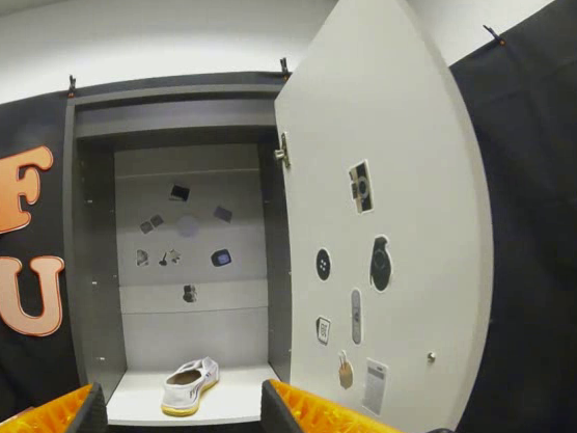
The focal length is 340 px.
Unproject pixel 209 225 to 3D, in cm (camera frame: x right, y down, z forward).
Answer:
(-18.2, 2.4, 77.1)

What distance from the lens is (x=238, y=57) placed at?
1.130 metres

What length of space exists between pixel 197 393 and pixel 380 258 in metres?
0.439

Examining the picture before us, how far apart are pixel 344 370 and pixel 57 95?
117.5 cm

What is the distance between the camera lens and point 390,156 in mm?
270

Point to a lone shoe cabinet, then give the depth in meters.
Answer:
[92, 275], 0.498 meters

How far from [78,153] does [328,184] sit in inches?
15.23

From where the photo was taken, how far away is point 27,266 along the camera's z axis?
2.479 feet

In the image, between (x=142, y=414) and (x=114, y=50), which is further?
(x=114, y=50)

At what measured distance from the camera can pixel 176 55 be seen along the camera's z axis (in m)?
1.066

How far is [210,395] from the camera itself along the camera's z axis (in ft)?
1.829

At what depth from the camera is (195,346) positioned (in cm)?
71.1

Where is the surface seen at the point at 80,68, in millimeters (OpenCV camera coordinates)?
(-693, -653, 958)

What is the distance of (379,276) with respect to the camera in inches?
11.36

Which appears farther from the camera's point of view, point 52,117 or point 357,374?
point 52,117

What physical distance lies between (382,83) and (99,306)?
575 millimetres

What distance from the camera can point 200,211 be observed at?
0.772 meters

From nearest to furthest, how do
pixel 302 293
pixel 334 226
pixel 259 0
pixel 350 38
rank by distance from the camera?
1. pixel 350 38
2. pixel 334 226
3. pixel 302 293
4. pixel 259 0
